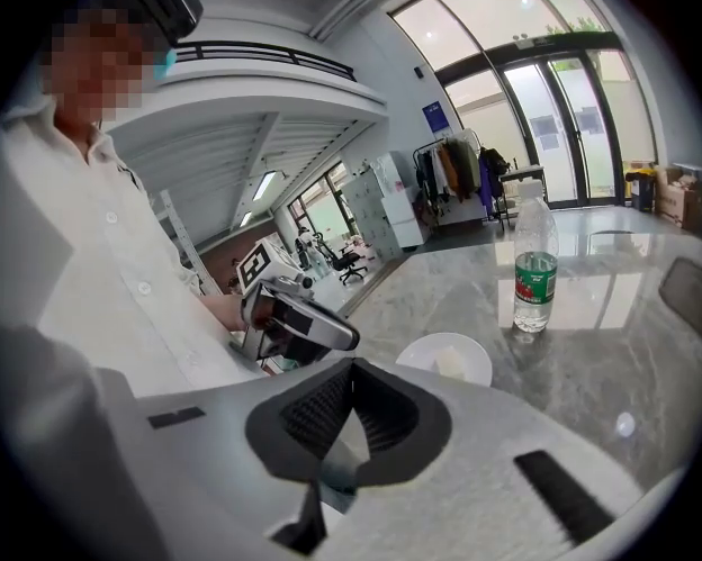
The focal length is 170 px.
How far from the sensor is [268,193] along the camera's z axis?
4258 millimetres

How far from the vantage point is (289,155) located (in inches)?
117.30

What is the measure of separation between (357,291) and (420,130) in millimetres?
3012

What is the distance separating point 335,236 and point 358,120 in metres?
2.992

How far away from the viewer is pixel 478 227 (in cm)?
243.9

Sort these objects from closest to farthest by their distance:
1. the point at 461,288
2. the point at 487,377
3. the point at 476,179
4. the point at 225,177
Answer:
the point at 487,377, the point at 461,288, the point at 476,179, the point at 225,177

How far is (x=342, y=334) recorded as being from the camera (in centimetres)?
17.3

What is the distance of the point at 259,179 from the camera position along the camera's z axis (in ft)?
10.202

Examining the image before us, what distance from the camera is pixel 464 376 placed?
218 millimetres

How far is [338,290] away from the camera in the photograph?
334.3 cm

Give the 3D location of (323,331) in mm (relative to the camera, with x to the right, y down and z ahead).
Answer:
(-30, 54, 177)

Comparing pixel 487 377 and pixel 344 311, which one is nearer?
pixel 487 377

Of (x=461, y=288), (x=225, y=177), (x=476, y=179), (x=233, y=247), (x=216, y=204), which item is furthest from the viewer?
(x=233, y=247)

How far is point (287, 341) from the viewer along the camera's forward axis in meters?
0.223

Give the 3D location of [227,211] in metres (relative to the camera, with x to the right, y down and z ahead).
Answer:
(-3.415, -1.878, 3.899)

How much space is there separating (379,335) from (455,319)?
173 mm

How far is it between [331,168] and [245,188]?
7.180 ft

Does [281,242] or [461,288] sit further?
[281,242]

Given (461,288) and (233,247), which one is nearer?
(461,288)

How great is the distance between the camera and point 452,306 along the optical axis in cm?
35.8

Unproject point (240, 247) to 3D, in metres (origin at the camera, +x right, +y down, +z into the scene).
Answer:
(-3.289, -0.952, 4.474)

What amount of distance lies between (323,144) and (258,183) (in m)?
1.721

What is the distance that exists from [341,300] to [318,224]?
285.7 cm
